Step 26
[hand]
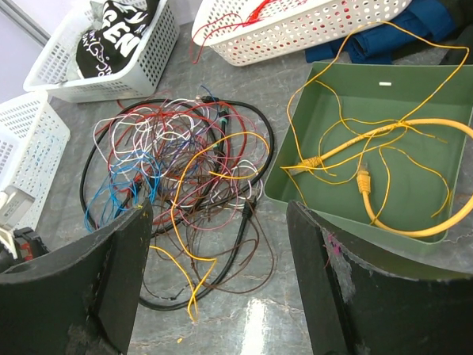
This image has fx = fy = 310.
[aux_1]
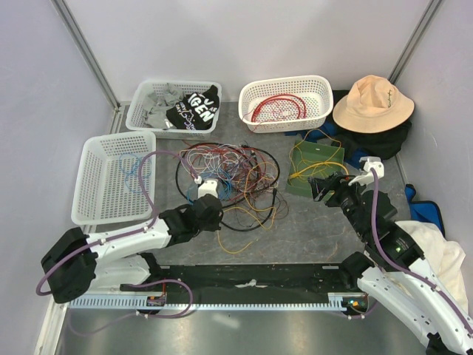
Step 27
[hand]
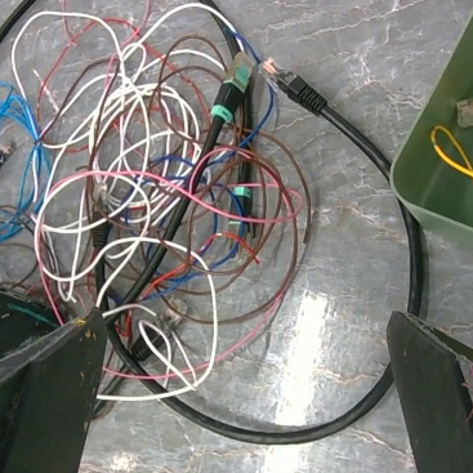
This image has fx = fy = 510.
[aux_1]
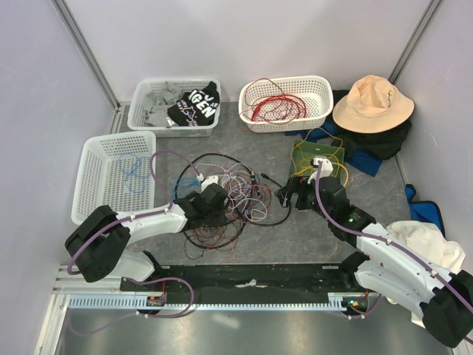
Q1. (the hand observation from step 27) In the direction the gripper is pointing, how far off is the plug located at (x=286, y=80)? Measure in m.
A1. Close to 0.17 m.

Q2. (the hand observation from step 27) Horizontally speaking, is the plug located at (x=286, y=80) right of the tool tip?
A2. Yes

